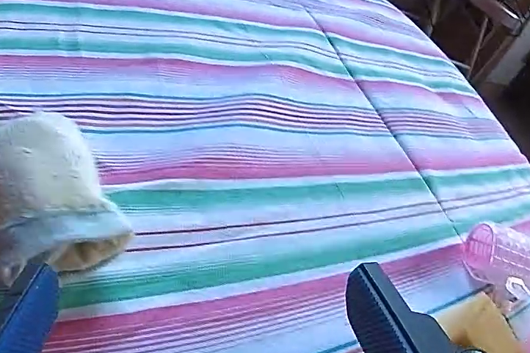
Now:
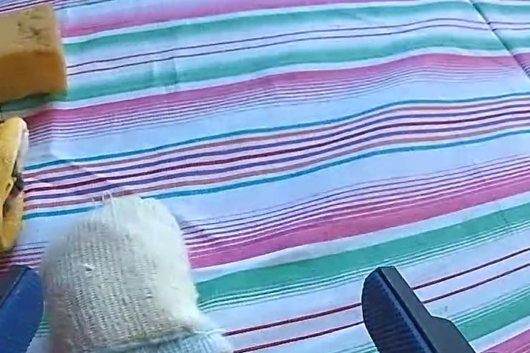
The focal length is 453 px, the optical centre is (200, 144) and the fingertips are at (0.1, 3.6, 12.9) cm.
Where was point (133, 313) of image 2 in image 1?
[64, 186]
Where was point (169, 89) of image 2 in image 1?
[71, 54]
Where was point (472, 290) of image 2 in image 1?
[313, 232]
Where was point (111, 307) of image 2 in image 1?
[47, 180]
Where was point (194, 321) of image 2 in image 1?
[107, 203]
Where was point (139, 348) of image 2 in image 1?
[68, 213]
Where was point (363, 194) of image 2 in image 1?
[226, 151]
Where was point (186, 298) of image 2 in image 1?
[101, 186]
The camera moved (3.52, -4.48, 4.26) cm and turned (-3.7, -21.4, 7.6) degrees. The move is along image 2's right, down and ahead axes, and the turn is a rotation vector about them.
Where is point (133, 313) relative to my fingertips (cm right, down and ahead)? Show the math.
Match in image 1: (64, 186)
Lens distortion: small
Corrected for the turn = (64, 186) rotated by (3.7, 21.4, -7.6) degrees = (241, 161)
Parallax in y = 161 − 313 = -152 px
Pixels from centre = 161 − 144 = 17 px
Depth = (focal length × move down − pixels from centre × move ahead) / parallax = (453 × (-4.48) − 17 × 4.26) / (-152) = (-2029.44 − 72.42) / (-152) = -2101.86 / (-152) = 13.8 cm
Right of the camera ≈ -2.2 cm
Down from the camera ≈ 5.5 cm
Offset = (right, down, depth) − fingertips = (-2.2, 5.5, 13.8) − (0.1, 3.6, 12.9) = (-2.3, 1.9, 0.9) cm
Is that point where the fingertips would close? no
